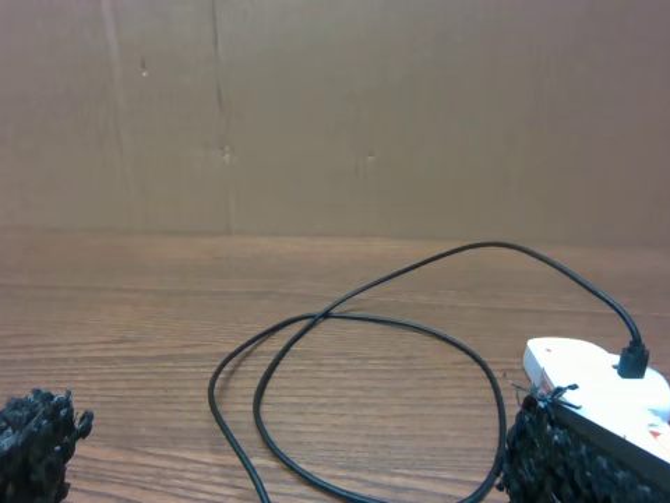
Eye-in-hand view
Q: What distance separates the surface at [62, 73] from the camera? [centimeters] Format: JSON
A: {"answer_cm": 56.7}
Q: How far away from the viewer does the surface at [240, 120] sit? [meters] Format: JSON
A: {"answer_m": 0.586}
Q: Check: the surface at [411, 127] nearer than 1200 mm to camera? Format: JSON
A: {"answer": true}
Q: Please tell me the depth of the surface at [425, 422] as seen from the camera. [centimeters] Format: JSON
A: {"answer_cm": 34.3}
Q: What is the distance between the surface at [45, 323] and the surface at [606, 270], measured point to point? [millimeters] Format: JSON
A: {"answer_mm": 635}
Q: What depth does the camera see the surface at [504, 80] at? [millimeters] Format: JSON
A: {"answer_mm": 555}
